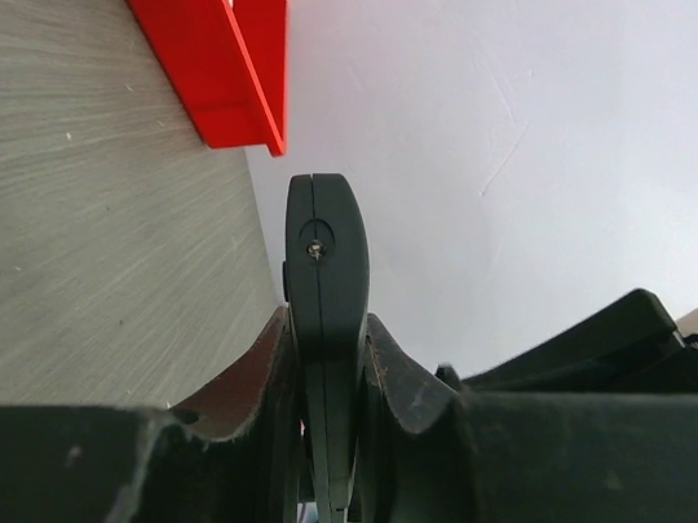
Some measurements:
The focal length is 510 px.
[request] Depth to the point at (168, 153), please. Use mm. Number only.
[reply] 418
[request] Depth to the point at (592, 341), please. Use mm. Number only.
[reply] 223
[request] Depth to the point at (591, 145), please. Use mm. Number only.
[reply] 687
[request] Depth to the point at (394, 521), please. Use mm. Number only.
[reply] 65
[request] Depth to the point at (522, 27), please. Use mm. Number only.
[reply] 647
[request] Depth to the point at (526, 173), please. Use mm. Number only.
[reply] 706
